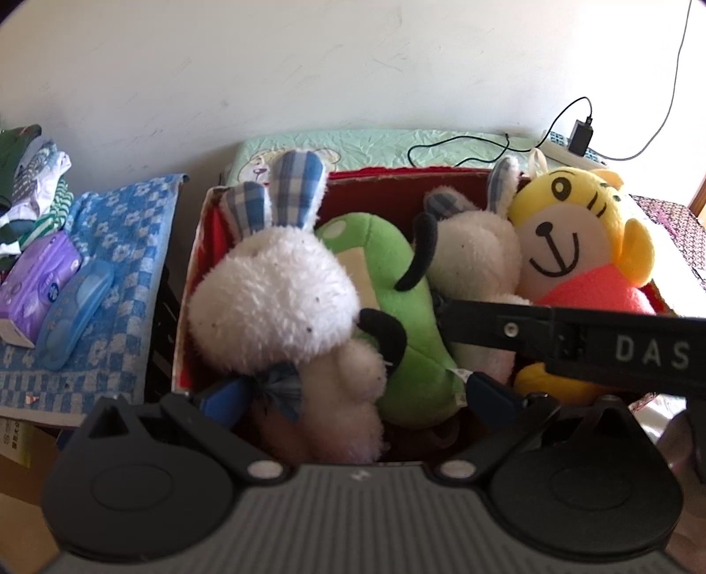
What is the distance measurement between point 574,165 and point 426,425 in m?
0.632

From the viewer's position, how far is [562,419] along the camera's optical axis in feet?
0.251

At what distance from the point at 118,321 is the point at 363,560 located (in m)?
0.360

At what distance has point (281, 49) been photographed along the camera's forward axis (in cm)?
40.9

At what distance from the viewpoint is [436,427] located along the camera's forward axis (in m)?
0.188

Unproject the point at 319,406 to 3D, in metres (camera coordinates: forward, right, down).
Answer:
(0.127, -0.018, 0.046)

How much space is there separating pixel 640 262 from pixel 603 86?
69.3 cm

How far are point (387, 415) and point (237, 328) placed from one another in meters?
0.087

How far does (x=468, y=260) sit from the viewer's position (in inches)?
6.94

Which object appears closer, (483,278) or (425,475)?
(425,475)

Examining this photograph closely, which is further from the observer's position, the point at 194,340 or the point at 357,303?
the point at 357,303

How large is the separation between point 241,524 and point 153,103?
0.631m

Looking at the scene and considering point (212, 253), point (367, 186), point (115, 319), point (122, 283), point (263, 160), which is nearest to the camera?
point (212, 253)

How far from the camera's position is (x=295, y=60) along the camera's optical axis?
430 millimetres

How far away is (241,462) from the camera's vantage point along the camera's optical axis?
62 mm

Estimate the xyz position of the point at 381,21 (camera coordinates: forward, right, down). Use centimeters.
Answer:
(39.7, 3.0, -44.0)

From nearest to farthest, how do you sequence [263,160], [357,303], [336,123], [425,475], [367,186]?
[425,475]
[357,303]
[367,186]
[263,160]
[336,123]

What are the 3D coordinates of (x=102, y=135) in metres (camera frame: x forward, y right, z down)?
(0.418, -0.495, -0.300)

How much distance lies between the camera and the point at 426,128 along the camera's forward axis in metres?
0.571

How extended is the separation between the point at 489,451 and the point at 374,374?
0.069 meters

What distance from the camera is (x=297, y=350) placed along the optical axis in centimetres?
11.6

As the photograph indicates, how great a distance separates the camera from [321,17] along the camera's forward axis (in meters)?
0.376

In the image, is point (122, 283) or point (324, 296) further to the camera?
point (122, 283)
